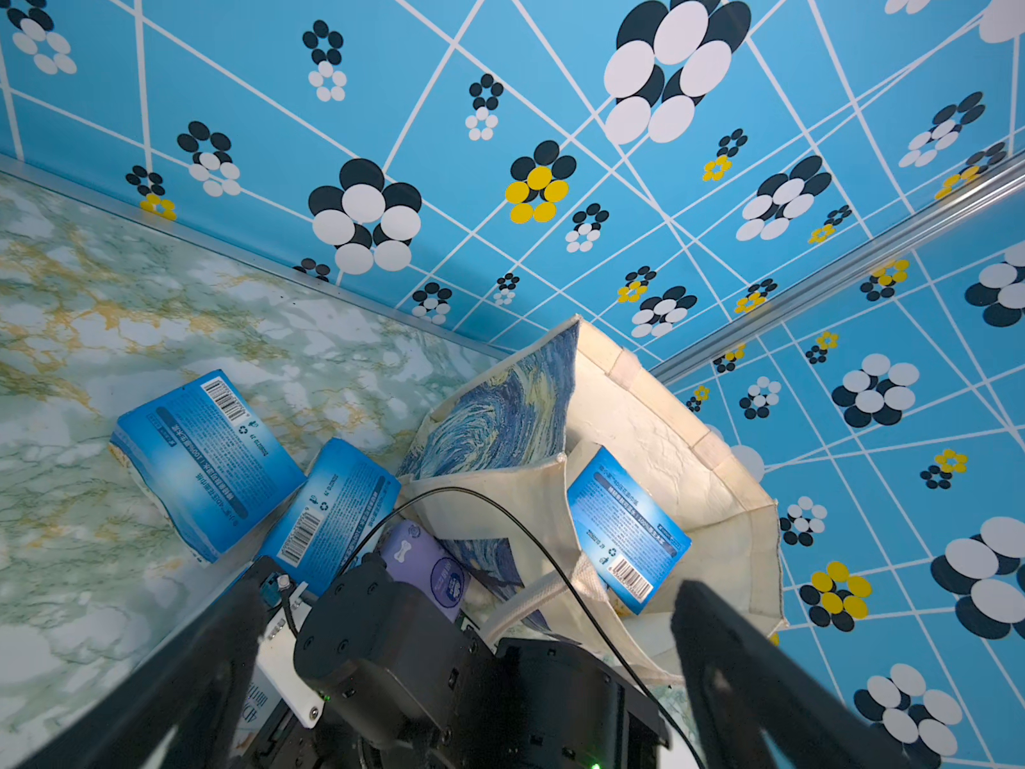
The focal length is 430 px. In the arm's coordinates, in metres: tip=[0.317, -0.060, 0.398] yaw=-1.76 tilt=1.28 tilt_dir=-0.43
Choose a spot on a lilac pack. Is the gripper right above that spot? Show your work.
Lilac pack: at (423, 566)
Going straight down, the gripper lands at: (143, 720)
Gap right in the picture ≈ 0.198 m
Gap up in the picture ≈ 0.124 m
Picture right, in the arm's axes = (cos(yaw), sin(yaw)) = (cos(-1.76), sin(-1.76)) = (-0.188, -0.982)
Picture up, in the arm's axes = (-sin(yaw), cos(yaw)) = (0.982, -0.188)
Move = gap right * picture right + gap up * picture up = 0.198 * (-0.188, -0.982) + 0.124 * (0.982, -0.188) = (0.085, -0.218) m
New position = tip + move = (0.317, -0.060) + (0.085, -0.218) = (0.402, -0.278) m
Distance to move = sqrt(0.085^2 + (-0.218)^2) = 0.234 m
Lined up (within 0.02 m)? 0.234 >= 0.02, so no
